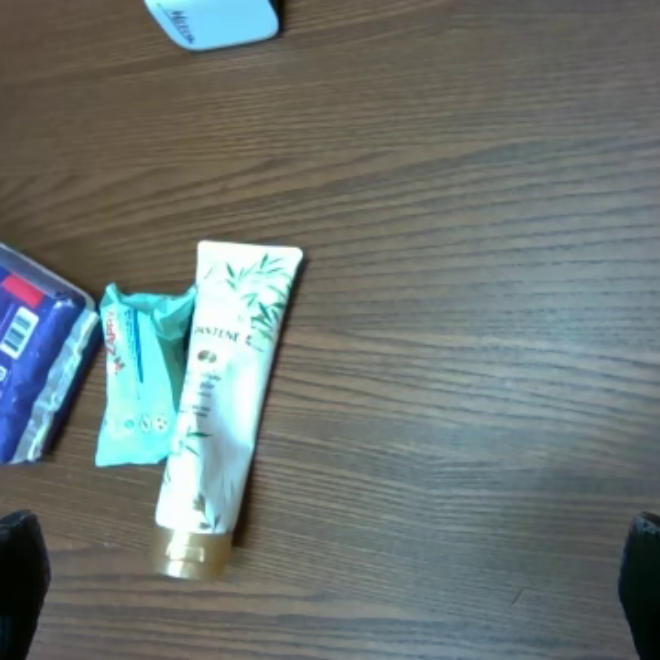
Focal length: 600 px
**Question:** Tell me the sideways offset of the teal packet at 145,318 relative to the end effector. Roughly is fine.
**Answer:** 12 cm left

**Question:** What's the range from the camera to the purple packet at 2,345? Roughly is fine.
**Answer:** ~41 cm

**Question:** Distance from the jaw tips to the teal packet at 145,318 along the approach axis? Roughly is fine.
**Answer:** ~29 cm

**Question:** In which lateral direction, left or right, does the purple packet at 2,345 sit relative to the gripper?
**Answer:** left

